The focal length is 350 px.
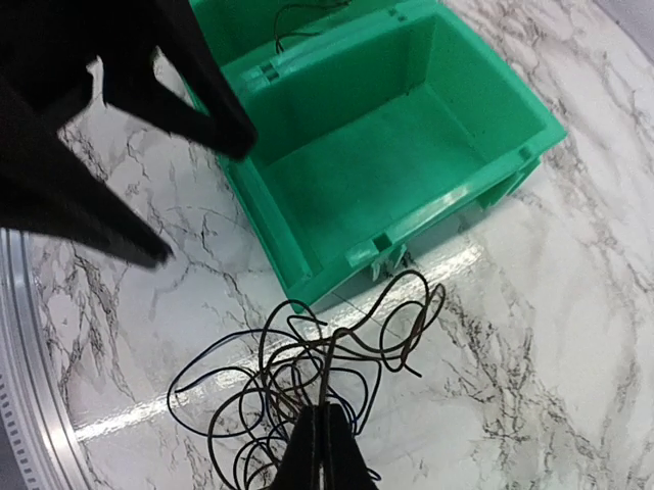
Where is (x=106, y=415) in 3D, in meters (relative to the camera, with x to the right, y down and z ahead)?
(-0.172, 0.141, 0.227)

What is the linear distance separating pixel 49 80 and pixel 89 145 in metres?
0.25

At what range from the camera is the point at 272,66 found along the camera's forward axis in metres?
0.18

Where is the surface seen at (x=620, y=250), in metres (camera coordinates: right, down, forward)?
(0.234, 0.007, 0.203)

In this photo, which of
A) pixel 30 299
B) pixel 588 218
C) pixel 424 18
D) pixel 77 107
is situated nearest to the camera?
pixel 77 107

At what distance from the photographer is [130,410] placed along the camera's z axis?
0.742 feet

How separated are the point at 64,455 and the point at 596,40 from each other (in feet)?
2.21

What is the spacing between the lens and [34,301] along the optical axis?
10.47 inches

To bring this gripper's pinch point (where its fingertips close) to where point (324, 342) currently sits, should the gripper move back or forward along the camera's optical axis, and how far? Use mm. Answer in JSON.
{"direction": "forward", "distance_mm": 125}

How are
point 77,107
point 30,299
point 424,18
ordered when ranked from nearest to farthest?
point 77,107 < point 424,18 < point 30,299

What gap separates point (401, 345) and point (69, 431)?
293 mm

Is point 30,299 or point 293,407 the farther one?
point 30,299

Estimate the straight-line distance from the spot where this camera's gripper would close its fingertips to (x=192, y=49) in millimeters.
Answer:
122

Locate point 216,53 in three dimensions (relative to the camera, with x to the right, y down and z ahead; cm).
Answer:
(-9.0, -16.6, 27.1)

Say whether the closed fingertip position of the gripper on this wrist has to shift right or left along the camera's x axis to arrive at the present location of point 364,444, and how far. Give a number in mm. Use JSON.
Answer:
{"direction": "right", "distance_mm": 28}

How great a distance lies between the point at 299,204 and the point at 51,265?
0.816 feet

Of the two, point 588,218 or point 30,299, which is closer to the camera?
point 588,218

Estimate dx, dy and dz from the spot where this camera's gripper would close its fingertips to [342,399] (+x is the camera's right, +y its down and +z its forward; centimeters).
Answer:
(1.4, 4.9, 11.7)

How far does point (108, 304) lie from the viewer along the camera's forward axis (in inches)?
9.86

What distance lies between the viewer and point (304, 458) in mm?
66

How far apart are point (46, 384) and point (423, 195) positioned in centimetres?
36.7

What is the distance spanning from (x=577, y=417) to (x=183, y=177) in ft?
1.16

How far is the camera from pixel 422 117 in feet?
0.81

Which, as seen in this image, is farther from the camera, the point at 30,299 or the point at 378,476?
the point at 30,299

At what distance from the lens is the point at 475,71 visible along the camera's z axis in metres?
0.19

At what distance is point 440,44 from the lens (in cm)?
20.1

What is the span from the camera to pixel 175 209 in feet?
0.86
